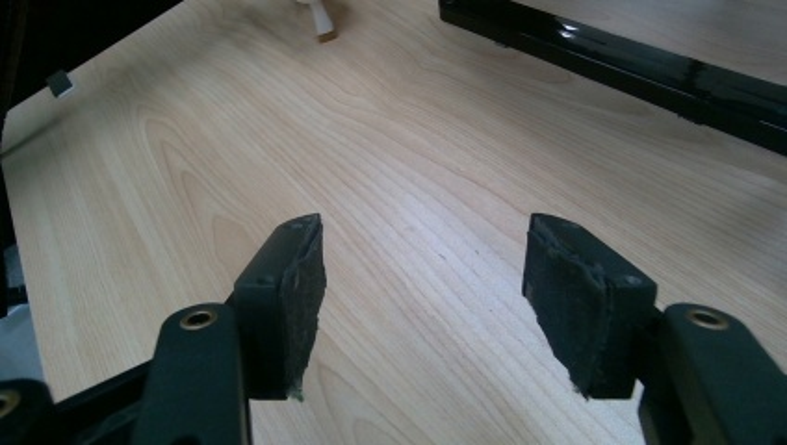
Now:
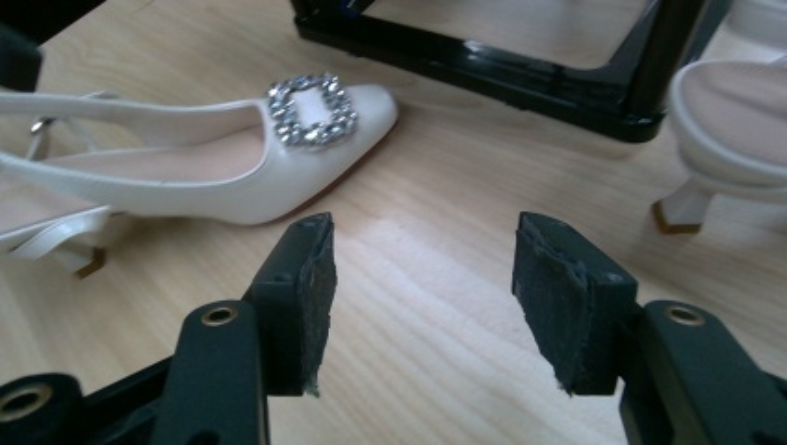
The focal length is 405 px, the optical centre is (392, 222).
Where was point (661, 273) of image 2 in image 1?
out of view
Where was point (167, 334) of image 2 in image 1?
hidden
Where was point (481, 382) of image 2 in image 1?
hidden
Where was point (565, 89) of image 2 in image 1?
[760, 107]
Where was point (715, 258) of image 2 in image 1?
out of view
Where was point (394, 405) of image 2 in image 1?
[550, 411]
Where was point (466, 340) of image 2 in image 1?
hidden
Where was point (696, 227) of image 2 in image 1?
out of view
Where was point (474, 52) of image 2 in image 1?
[646, 56]
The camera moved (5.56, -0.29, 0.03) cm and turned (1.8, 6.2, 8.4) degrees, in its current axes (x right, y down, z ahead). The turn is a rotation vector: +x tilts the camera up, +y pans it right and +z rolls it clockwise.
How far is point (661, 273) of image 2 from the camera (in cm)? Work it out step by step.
Match in image 1: out of view, so can't triangulate
Estimated depth ≈ 16.7 cm
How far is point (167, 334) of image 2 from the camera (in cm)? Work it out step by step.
Match in image 1: hidden, so can't triangulate
Estimated depth ≈ 20.6 cm
